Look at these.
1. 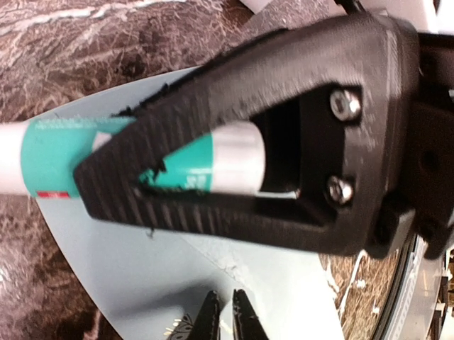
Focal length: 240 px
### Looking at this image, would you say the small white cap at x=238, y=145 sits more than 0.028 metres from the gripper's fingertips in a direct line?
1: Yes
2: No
1

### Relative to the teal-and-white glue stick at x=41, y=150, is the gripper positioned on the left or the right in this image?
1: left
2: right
2

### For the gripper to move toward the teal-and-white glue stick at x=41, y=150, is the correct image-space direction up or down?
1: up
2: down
1

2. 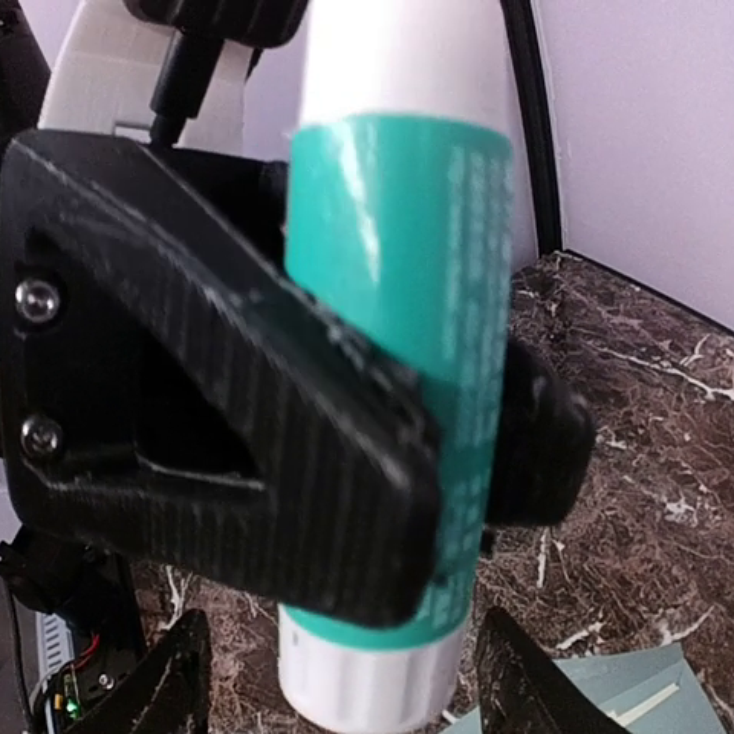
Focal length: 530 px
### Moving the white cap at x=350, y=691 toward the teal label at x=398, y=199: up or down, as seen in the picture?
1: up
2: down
1

